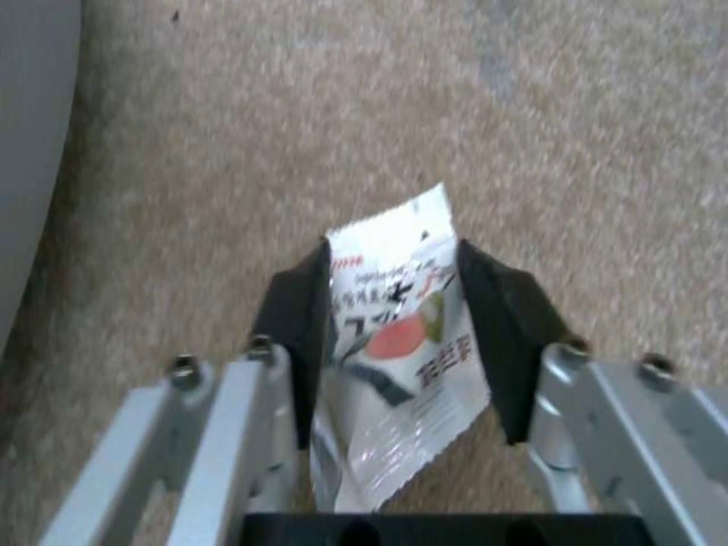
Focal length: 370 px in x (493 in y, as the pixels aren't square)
**Question:** Using depth, how far is pixel (406, 32) from the white wrapper located at (398, 356)?
**Answer:** 0.136 metres

**Question:** Estimate the camera's range to the white wrapper located at (398, 356).
**Answer:** 0.119 metres

**Question:** Check whether the distance from the camera to pixel (516, 299) is below 0.16 metres. (Y/N)
**Answer:** Y

**Question:** What's the distance from my viewpoint to pixel (223, 299)?
**Answer:** 0.143 metres

**Question:** Depth to pixel (416, 221), please.
**Answer:** 0.128 metres

**Question:** I need the actual distance from pixel (223, 299) to pixel (516, 299), not the on-screen one.
**Answer:** 0.106 metres

**Question:** I'd like to know which is nearer the camera: pixel (95, 179) or pixel (406, 32).
**Answer:** pixel (95, 179)

**Question:** Length of the straight line joining pixel (395, 322) and pixel (208, 87)?
**Answer:** 0.134 metres

